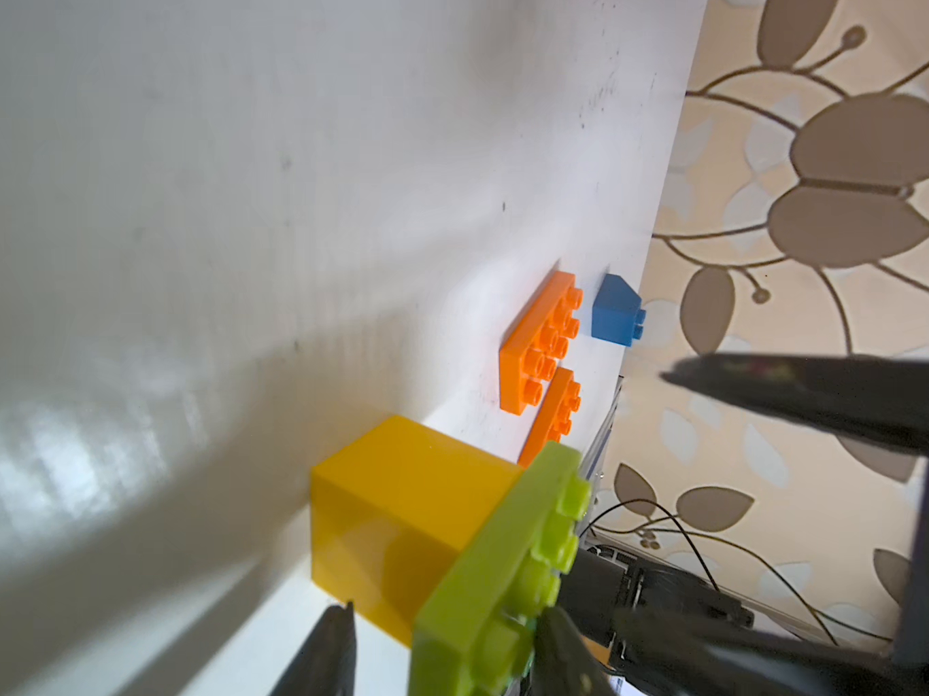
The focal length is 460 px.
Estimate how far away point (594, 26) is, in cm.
17.2
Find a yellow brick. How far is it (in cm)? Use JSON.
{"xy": [408, 491], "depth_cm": 9.6}
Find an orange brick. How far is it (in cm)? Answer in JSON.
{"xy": [535, 346], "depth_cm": 18.8}
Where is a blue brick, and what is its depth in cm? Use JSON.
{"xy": [617, 307], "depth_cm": 30.9}
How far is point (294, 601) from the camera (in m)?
0.105
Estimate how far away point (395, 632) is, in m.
0.099
